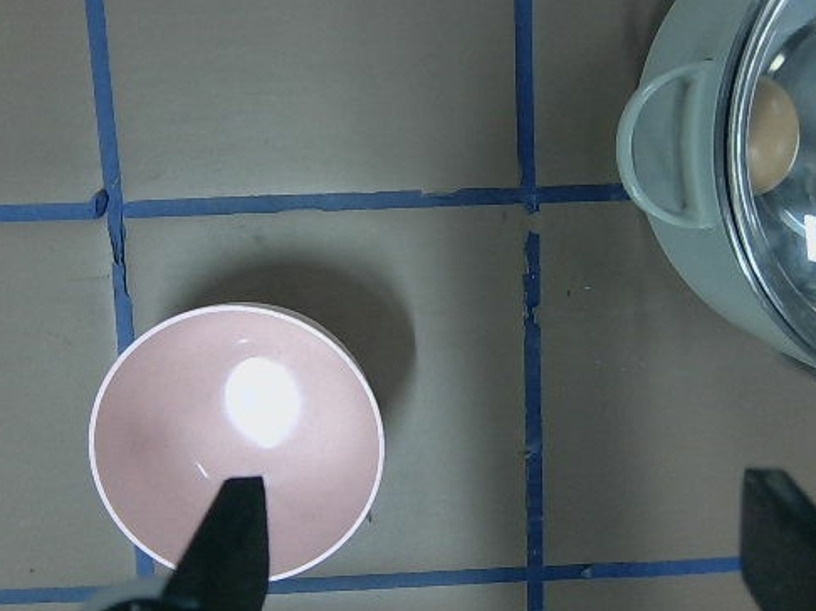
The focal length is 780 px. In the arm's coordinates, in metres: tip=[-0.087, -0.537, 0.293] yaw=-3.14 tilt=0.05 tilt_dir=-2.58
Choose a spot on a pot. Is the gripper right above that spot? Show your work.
Pot: pixel (793, 140)
Where the gripper would land: (442, 267)
Gap right in the image ≈ 0.172 m
Gap up in the image ≈ 0.071 m
Image right, in the arm's axes = (cos(yaw), sin(yaw)) = (cos(-3.14), sin(-3.14)) = (-1.000, -0.002)
Image up, in the arm's axes = (-sin(yaw), cos(yaw)) = (0.002, -1.000)
Move = gap right × image right + gap up × image up = 0.172 × (-1.000, -0.002) + 0.071 × (0.002, -1.000) = (-0.172, -0.071) m
Goal = tip + move = (-0.087, -0.537) + (-0.172, -0.071) = (-0.259, -0.608) m
Length of the move = √((-0.172)² + (-0.071)²) = 0.186 m
Lined up (within 0.02 m)? 0.186 ≥ 0.02, so no
